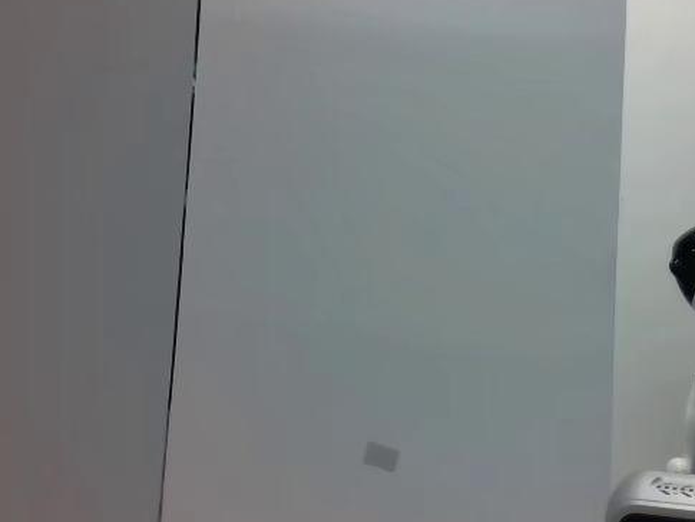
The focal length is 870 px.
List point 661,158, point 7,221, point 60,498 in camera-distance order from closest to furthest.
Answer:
point 7,221 → point 60,498 → point 661,158

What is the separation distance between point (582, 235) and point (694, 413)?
1.441 m

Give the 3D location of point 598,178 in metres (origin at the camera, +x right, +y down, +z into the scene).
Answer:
(0.228, -0.075, 0.790)

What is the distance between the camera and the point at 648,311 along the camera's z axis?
2495mm

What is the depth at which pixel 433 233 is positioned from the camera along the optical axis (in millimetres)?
801

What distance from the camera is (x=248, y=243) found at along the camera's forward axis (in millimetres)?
817

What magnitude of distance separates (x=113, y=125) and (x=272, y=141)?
180mm

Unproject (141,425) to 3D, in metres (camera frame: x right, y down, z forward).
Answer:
(-0.174, 0.139, 0.747)

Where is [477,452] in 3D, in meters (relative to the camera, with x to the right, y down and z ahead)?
(0.116, 0.170, 0.775)

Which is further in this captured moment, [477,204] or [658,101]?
[658,101]

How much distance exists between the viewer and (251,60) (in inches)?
32.94

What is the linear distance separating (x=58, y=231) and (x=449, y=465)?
392 mm

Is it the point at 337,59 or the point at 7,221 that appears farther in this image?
the point at 337,59

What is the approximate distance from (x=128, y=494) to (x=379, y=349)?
246mm

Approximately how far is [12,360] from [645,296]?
7.284 ft

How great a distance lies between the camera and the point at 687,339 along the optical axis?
2.474 m

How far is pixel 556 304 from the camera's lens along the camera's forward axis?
0.781 metres

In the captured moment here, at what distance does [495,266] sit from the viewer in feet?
2.596

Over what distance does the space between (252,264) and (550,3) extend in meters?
0.369

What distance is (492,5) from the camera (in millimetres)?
818

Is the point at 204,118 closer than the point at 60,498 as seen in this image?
No

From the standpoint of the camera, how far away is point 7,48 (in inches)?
21.38

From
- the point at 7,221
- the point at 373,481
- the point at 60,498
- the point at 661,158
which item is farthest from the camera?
the point at 661,158
